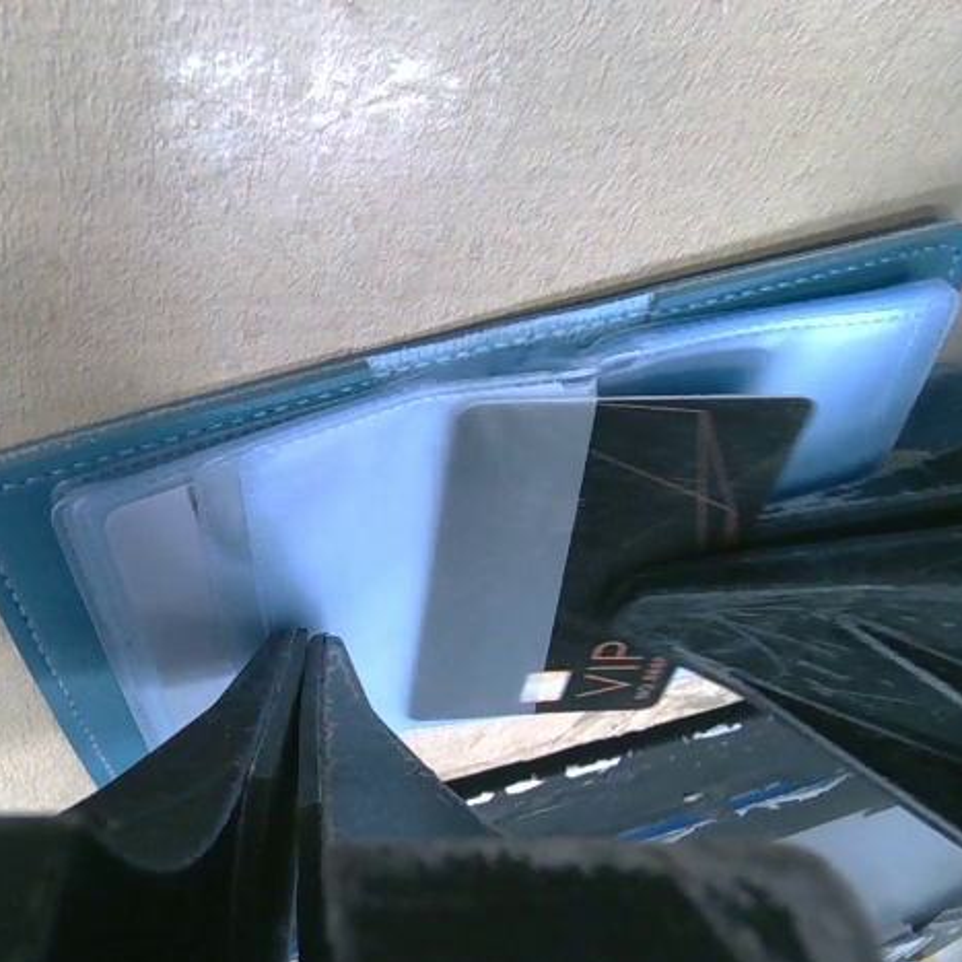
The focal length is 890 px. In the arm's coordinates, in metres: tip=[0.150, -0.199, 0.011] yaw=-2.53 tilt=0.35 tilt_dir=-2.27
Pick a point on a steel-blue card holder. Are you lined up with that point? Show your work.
Steel-blue card holder: at (1, 485)
Where the gripper would land: (289, 610)
Offset right in the picture: about -0.038 m
Offset up in the picture: about 0.042 m
Picture right, in the arm's axes = (cos(yaw), sin(yaw)) = (cos(-2.53), sin(-2.53)) = (-0.819, -0.574)
Picture up, in the arm's axes = (-sin(yaw), cos(yaw)) = (0.574, -0.819)
Move = offset right * picture right + offset up * picture up = -0.038 * (-0.819, -0.574) + 0.042 * (0.574, -0.819) = (0.055, -0.013) m
New position = tip + move = (0.150, -0.199) + (0.055, -0.013) = (0.205, -0.212) m
Length of the move = sqrt(0.055^2 + (-0.013)^2) = 0.057 m
Lined up (within 0.02 m)? 0.057 >= 0.02, so no
